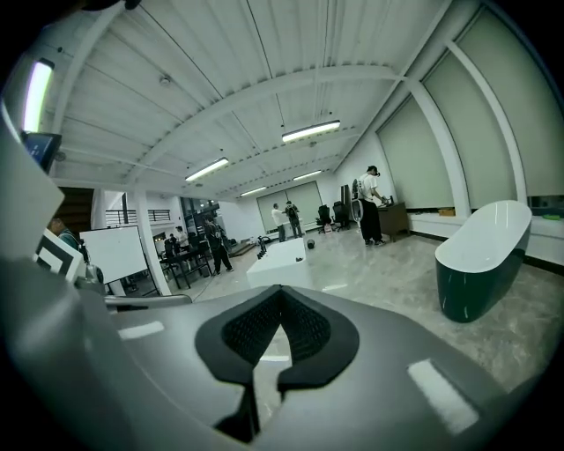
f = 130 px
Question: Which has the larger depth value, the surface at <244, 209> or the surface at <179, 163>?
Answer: surface at <244, 209>

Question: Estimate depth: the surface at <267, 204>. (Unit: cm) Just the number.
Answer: 472

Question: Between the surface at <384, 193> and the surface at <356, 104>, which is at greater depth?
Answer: surface at <384, 193>

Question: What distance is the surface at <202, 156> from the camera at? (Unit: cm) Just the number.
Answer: 241

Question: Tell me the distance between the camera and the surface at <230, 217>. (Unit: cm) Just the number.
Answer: 466

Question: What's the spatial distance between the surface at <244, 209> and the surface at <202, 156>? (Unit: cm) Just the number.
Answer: 249

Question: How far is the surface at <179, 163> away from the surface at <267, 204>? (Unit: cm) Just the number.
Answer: 301

